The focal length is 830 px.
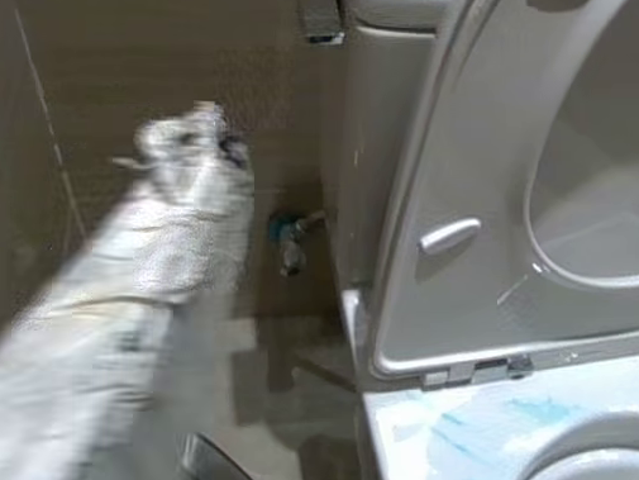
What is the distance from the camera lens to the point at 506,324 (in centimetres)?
66.0

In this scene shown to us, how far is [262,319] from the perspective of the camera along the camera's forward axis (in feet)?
4.03

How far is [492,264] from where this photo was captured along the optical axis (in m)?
0.60

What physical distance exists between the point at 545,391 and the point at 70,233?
59.8 cm

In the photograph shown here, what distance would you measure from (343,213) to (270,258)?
47.3 cm

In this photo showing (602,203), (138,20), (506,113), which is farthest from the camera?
(138,20)

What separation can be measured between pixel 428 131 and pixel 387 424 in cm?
27.2

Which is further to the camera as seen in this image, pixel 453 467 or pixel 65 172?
pixel 65 172

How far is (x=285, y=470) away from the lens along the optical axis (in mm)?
1124

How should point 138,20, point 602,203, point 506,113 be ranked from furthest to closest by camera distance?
point 138,20
point 602,203
point 506,113

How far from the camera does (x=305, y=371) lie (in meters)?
1.22

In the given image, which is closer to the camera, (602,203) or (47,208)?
(602,203)

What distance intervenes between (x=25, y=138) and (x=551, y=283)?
527 millimetres

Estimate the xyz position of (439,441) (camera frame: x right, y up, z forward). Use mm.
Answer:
(99, -161, 664)

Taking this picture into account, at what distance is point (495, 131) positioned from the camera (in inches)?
20.19

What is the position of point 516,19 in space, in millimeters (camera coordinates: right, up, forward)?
(115, 128, 462)

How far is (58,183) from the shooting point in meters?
0.98

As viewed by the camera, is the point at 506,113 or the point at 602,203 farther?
the point at 602,203

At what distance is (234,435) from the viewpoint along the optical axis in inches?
45.52

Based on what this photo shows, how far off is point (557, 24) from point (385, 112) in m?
0.14

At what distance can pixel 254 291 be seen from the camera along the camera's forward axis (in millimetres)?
1174

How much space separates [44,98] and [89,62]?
0.07 meters

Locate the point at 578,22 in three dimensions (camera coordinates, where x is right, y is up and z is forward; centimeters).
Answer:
(15.3, 12.8, 46.1)
